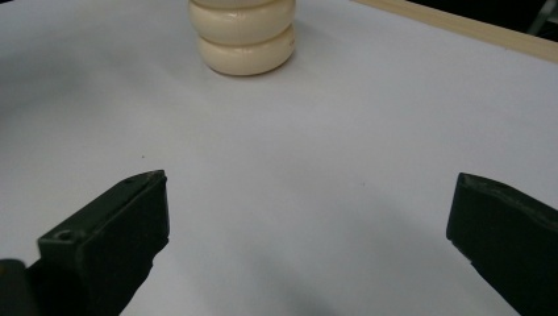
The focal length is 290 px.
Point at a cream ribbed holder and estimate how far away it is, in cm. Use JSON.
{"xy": [245, 29], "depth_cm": 24.4}
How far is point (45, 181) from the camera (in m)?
0.216
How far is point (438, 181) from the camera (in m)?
0.194
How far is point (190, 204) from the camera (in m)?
0.195
